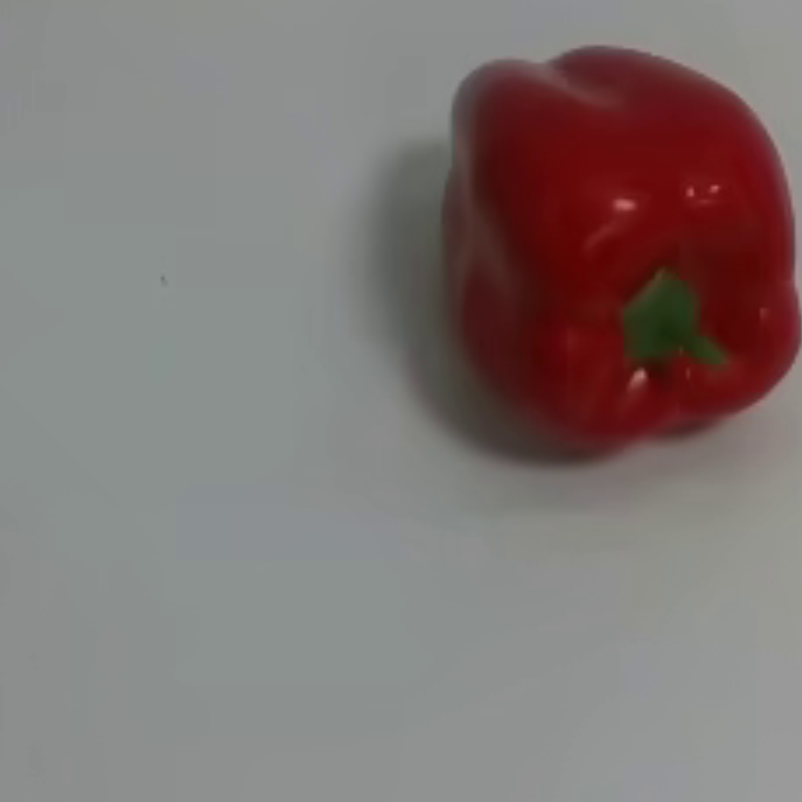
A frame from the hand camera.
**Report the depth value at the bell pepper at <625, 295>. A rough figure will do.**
Approx. 17 inches

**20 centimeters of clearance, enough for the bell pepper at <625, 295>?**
Yes

